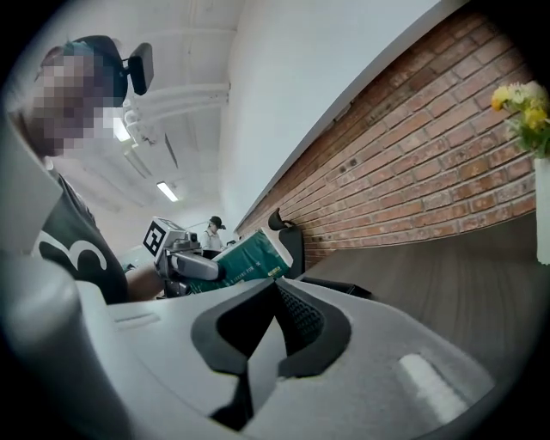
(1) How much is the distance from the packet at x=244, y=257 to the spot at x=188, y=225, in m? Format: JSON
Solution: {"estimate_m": 4.43}
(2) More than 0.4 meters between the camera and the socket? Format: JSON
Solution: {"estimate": null}
